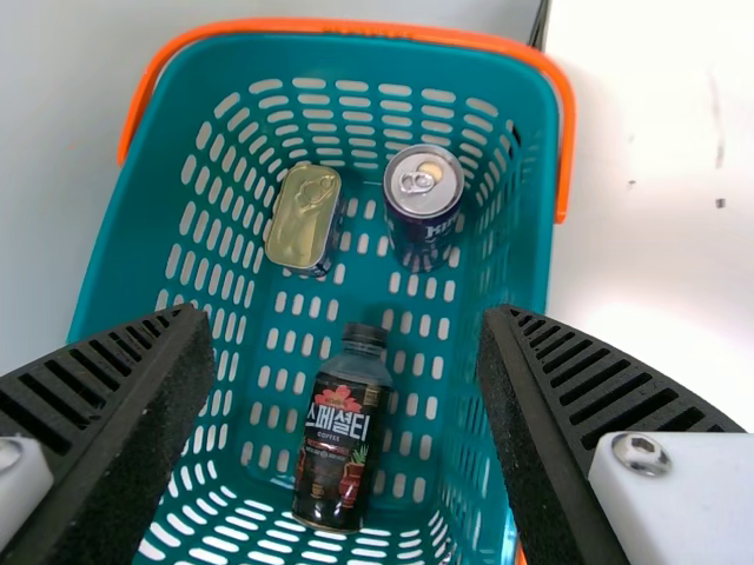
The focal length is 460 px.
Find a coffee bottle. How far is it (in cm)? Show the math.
Pixel: (338, 447)
Edge pixels: (324, 529), (364, 325)
Size in the image = √((364 - 324)² + (529 - 325)²) = 208 px
True size ≈ 16.0 cm
Depth = focal length × true size / size in the image = 460 × 16.0 / 208 = 35.4 cm
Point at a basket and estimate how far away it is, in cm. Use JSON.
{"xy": [130, 271], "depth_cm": 28.8}
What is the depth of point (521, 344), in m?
0.101
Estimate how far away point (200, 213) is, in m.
0.354
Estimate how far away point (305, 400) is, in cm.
43.9
